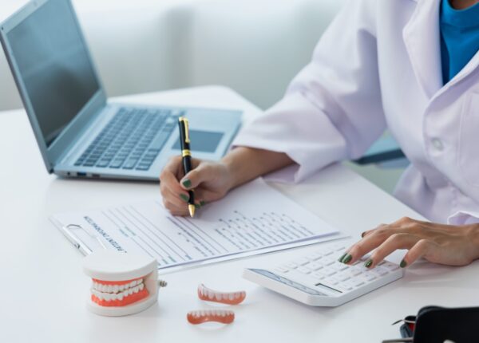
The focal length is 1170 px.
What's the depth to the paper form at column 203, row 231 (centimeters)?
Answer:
150.0 centimeters
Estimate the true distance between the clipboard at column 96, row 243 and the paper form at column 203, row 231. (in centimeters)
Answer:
14.0 centimeters
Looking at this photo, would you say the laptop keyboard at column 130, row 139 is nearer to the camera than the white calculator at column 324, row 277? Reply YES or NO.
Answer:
NO
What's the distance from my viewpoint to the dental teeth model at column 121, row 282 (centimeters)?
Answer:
130.5 centimeters
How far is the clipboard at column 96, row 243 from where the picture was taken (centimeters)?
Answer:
145.5 centimeters
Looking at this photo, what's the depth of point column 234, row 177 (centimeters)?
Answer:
163.0 centimeters
